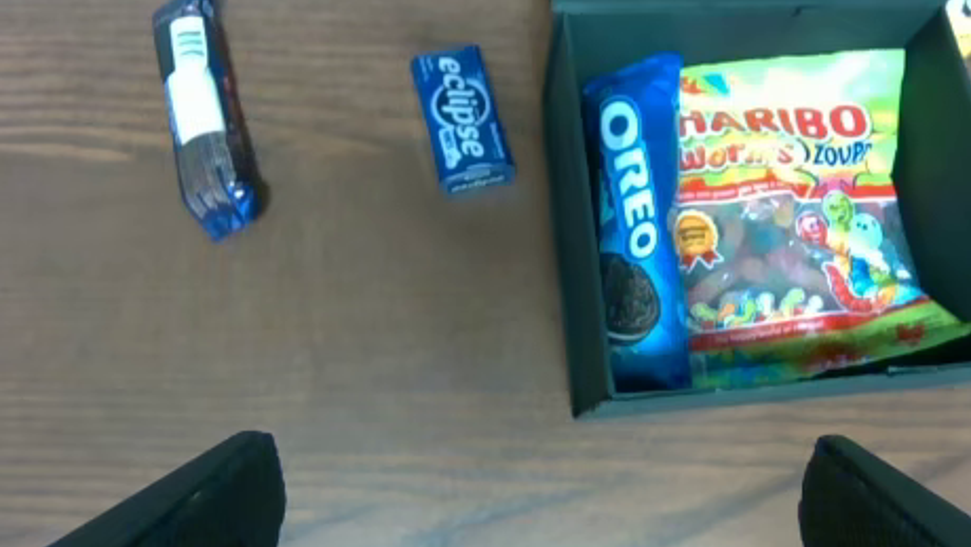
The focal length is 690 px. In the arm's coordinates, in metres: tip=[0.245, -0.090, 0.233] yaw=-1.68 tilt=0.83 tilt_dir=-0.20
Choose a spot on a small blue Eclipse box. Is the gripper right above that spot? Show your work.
Small blue Eclipse box: pixel (473, 157)
Where the gripper would land: (485, 486)
Gap right in the image ~ -0.012 m
Gap up in the image ~ 0.159 m
Image right, in the arm's axes = (cos(yaw), sin(yaw)) = (cos(-1.68), sin(-1.68)) = (-0.109, -0.994)
Image up, in the arm's axes = (-sin(yaw), cos(yaw)) = (0.994, -0.109)
Move = gap right * image right + gap up * image up = -0.012 * (-0.109, -0.994) + 0.159 * (0.994, -0.109) = (0.159, -0.005) m
Target = tip + move = (0.245, -0.090) + (0.159, -0.005) = (0.404, -0.095) m
Length of the move = sqrt(0.159**2 + (-0.005)**2) = 0.159 m
Lined up (within 0.02 m)? 0.159 >= 0.02, so no
